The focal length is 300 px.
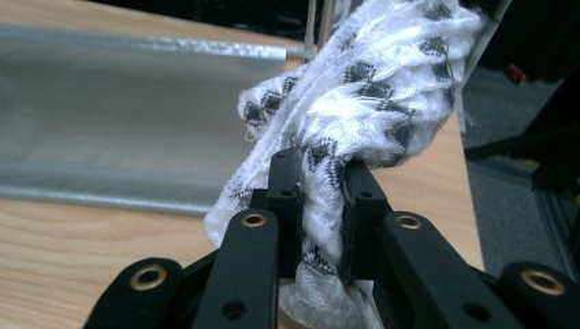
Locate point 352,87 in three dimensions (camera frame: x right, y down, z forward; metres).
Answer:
(0.021, -0.026, 0.102)

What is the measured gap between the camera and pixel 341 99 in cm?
10.1

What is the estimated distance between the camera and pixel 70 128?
0.927 feet

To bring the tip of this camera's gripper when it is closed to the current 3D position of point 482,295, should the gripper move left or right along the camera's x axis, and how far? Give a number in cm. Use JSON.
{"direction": "right", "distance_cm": 2.4}

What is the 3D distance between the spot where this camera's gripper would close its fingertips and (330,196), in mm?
26

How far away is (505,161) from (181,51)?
134.1cm

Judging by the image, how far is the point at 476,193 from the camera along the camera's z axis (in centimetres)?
110.9

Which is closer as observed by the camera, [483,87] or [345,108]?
[345,108]

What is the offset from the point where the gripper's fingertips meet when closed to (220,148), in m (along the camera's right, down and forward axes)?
(-0.073, -0.021, 0.166)

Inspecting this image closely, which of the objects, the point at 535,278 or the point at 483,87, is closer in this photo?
the point at 535,278

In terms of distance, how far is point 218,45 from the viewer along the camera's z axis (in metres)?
0.407

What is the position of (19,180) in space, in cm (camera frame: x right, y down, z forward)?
(-21.8, 1.3, 23.9)

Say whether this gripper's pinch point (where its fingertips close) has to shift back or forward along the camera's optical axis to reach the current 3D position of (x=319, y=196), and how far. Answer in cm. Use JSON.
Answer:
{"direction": "back", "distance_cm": 2.5}

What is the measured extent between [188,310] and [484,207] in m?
1.252

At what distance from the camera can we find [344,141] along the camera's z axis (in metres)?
0.092

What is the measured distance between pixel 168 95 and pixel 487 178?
1.244m

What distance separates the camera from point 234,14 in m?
1.777

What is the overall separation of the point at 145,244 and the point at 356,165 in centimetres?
17.8

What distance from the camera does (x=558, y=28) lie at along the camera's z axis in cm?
154.7

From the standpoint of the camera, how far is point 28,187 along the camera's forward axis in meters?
0.235

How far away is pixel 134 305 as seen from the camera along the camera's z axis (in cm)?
5.2

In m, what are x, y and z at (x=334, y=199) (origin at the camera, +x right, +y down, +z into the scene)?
(0.013, 0.010, 0.087)

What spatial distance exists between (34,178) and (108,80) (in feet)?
0.482

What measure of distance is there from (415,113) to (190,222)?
18.3 centimetres

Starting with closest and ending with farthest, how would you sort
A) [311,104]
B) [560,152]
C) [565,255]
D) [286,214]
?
[286,214]
[311,104]
[565,255]
[560,152]

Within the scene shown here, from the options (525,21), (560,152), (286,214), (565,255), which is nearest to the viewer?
(286,214)

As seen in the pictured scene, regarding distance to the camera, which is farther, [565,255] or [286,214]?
[565,255]
